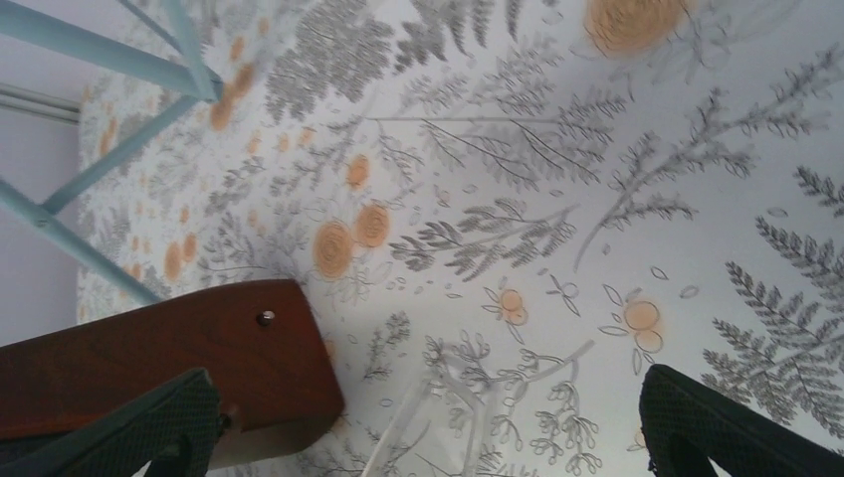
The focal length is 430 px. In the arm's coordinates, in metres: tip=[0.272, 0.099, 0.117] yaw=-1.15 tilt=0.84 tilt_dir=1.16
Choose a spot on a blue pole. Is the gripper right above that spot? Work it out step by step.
Blue pole: at (16, 201)
Spot straight below the gripper: (592, 350)
Error right in the picture ≈ -0.304 m
Error up in the picture ≈ 0.085 m
Picture right, in the arm's axes = (cos(yaw), sin(yaw)) = (cos(-1.15), sin(-1.15)) = (0.408, -0.913)
Picture up, in the arm's axes = (-sin(yaw), cos(yaw)) = (0.913, 0.408)
Move = error right * picture right + error up * picture up = -0.304 * (0.408, -0.913) + 0.085 * (0.913, 0.408) = (-0.046, 0.312) m
Target = tip + move = (0.272, 0.099) + (-0.046, 0.312) = (0.226, 0.411) m
Distance to move = sqrt((-0.046)^2 + 0.312^2) = 0.315 m
Lined up (within 0.02 m)? 0.315 >= 0.02, so no
